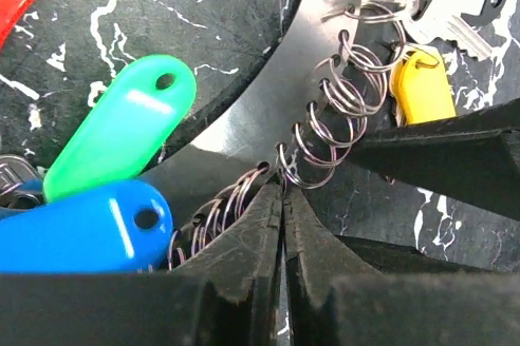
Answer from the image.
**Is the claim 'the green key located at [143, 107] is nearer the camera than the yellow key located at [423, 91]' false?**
no

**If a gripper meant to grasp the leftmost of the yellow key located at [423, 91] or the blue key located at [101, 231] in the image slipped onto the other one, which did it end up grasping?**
the yellow key

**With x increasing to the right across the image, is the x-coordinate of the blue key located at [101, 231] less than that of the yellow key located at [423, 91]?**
yes

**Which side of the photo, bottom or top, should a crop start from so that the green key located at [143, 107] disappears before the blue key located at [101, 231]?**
top

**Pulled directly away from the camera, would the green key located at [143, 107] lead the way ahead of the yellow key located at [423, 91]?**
no

